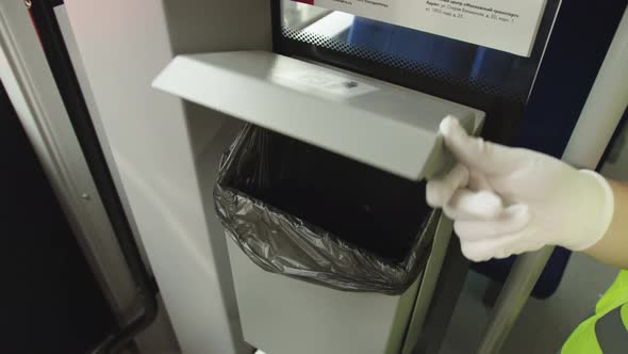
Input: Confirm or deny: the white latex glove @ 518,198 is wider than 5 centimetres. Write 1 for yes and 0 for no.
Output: 1
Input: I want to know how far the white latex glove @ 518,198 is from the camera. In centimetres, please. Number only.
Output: 55.6
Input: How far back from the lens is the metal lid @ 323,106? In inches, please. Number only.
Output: 23.8
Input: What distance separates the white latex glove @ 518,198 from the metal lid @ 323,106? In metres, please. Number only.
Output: 0.194
